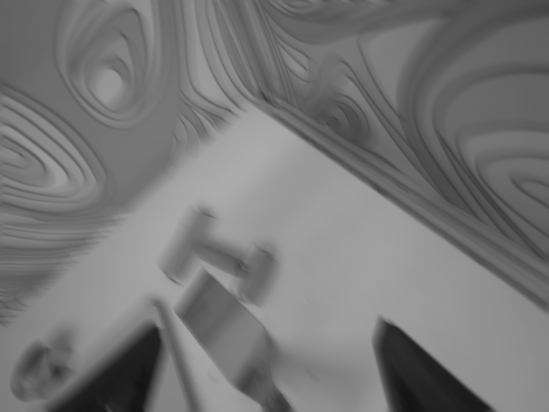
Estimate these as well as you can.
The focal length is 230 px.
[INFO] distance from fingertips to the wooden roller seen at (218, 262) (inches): 10.4
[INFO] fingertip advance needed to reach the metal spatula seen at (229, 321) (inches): 6.1
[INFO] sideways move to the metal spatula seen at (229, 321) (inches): left by 2.5
